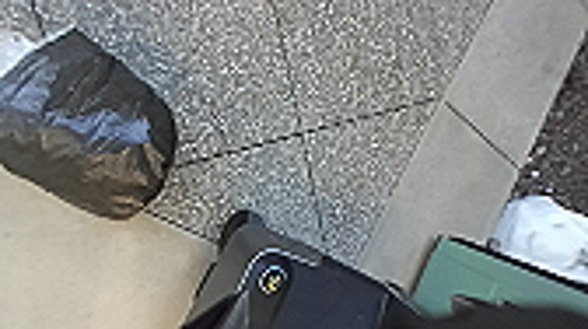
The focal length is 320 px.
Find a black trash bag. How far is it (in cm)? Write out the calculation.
Position in the image: (89, 127)
Edges: (50, 191), (117, 65)
Span in the image = sqrt((117 - 50)**2 + (191 - 65)**2) = 143 px
Physical span ~ 25.9 cm
Depth = focal length * physical span / span in the image = 320 * 25.9 / 143 = 58.0 cm
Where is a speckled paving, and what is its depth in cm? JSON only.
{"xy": [299, 82], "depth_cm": 89.8}
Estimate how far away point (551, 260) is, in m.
1.157
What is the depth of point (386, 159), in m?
1.007
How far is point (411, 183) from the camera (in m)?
1.050
